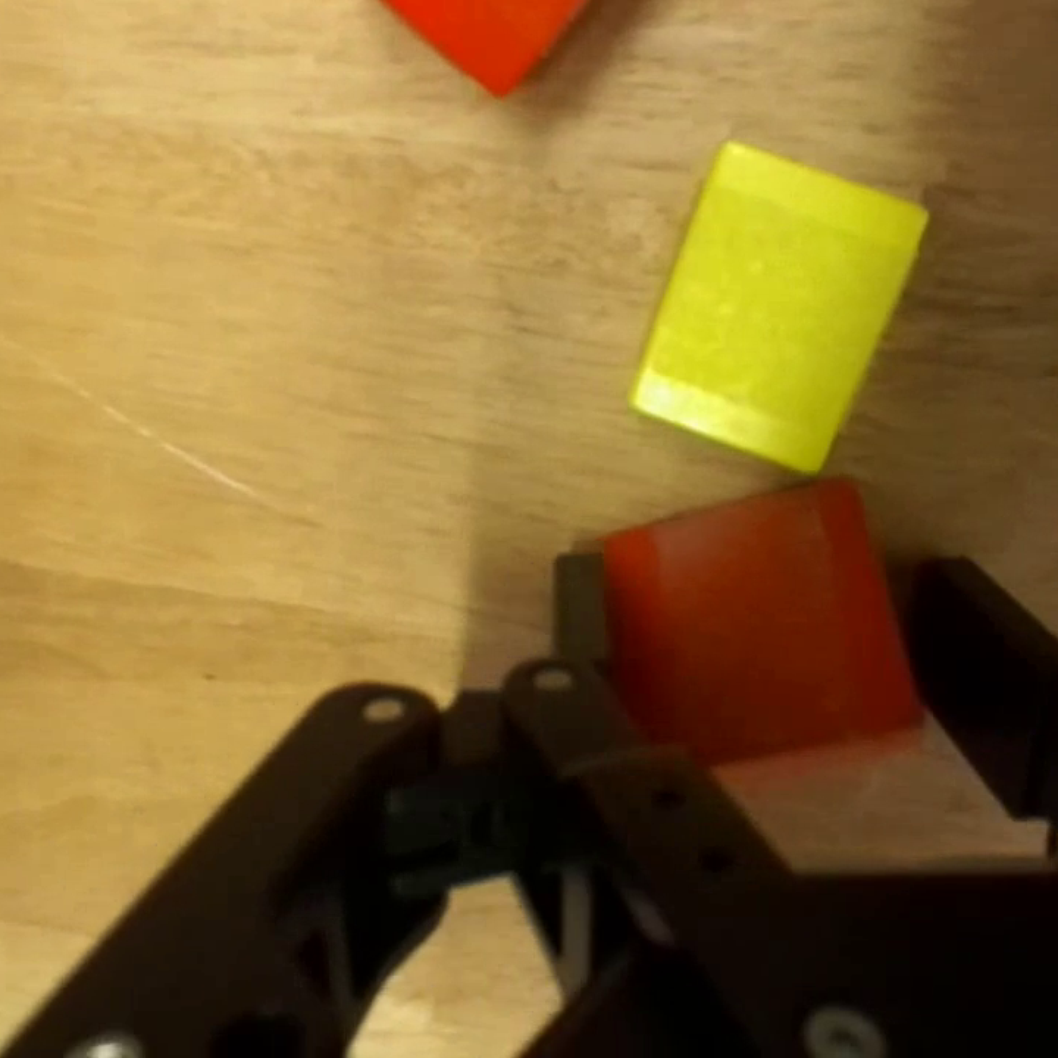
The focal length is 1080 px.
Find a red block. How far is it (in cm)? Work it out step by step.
Position in the image: (760, 632)
Endpoints: (718, 508), (782, 752)
Apparent size = √((782 − 718)² + (752 − 508)²) = 252 px
Real size ≈ 3.7 cm
Distance = focal length × real size ÷ apparent size = 1080 × 3.7 ÷ 252 = 15.9 cm
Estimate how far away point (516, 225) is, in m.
0.162
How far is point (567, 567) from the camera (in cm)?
15.8
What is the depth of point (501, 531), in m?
0.175
